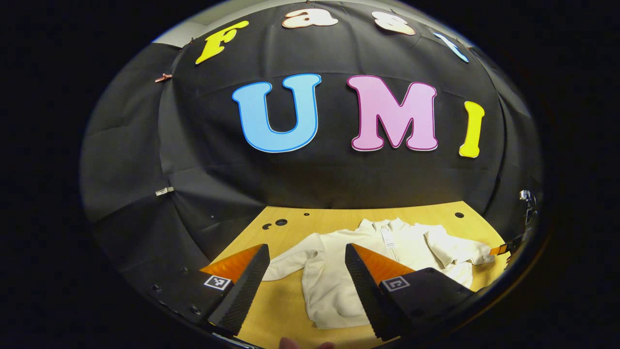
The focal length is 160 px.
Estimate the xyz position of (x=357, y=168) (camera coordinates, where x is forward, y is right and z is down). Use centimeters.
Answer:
(56.2, 18.4, -3.7)

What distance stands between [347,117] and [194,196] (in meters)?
0.808

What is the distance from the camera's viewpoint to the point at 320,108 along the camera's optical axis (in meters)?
0.473

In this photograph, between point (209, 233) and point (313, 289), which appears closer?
point (313, 289)

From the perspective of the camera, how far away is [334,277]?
1.076ft

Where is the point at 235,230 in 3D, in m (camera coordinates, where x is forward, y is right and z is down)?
(0.746, -0.406, 0.333)

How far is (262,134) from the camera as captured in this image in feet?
1.789

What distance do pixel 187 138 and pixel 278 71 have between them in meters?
0.574

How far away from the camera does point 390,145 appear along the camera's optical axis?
491 mm

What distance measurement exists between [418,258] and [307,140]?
1.903 ft

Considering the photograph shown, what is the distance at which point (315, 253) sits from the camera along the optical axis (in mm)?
382

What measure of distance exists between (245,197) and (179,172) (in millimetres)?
395

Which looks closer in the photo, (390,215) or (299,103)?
(299,103)

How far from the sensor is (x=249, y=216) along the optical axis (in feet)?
2.541

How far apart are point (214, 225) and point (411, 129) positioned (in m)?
1.031

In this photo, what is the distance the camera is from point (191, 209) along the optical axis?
0.620 m

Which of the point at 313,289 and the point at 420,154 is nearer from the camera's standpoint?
the point at 313,289

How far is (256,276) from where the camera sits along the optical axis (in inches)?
3.81

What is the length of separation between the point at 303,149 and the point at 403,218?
1.740ft

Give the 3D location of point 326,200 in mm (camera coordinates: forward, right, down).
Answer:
(667, 78, 116)

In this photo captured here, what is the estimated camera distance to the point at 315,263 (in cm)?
36.4

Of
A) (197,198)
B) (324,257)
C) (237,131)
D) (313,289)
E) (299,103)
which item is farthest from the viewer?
(197,198)

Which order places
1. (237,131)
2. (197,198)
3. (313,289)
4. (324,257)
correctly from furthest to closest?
1. (197,198)
2. (237,131)
3. (324,257)
4. (313,289)
